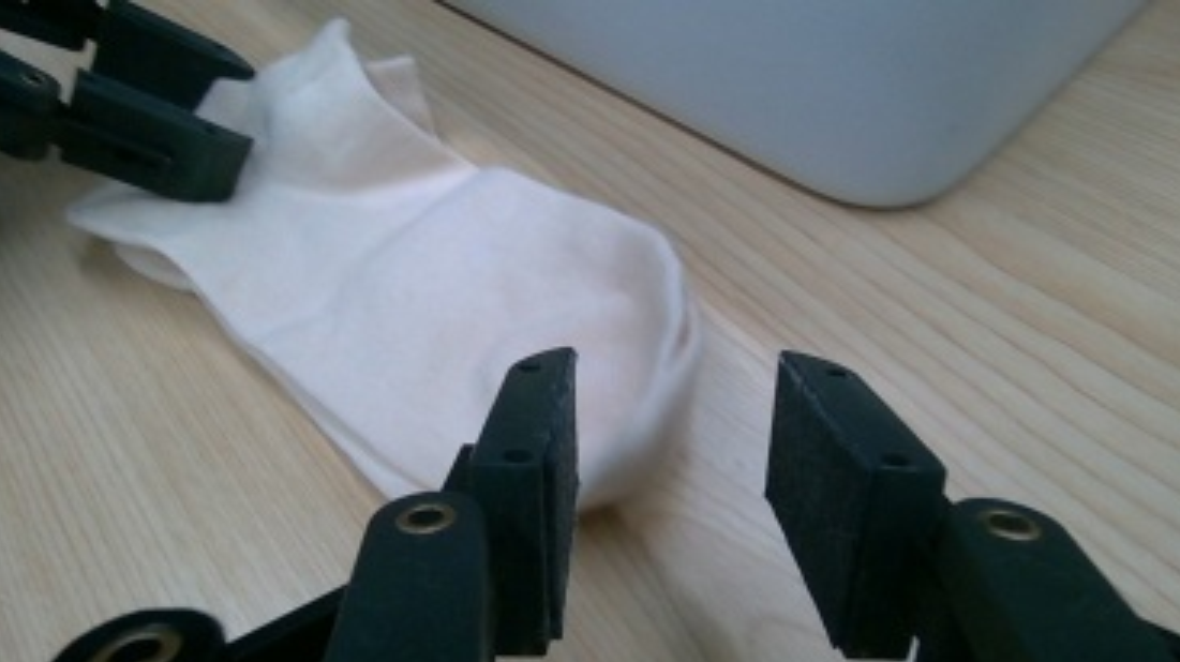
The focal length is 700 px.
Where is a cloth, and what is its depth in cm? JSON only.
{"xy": [390, 265], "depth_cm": 17.3}
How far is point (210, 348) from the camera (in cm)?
17.5
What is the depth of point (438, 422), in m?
0.15
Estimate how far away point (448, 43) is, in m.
0.25
